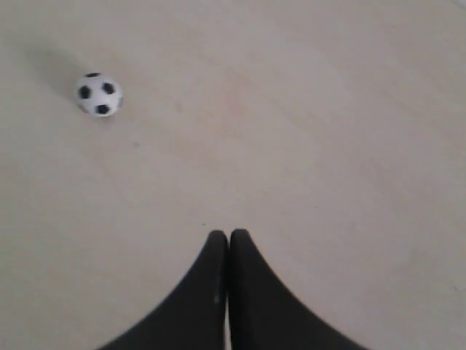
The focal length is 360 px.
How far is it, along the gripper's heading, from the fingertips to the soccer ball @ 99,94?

0.180 metres

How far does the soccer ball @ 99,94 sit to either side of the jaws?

left: 0.100 metres

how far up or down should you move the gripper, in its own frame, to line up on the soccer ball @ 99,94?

up: 0.022 metres

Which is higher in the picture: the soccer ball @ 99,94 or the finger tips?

the soccer ball @ 99,94

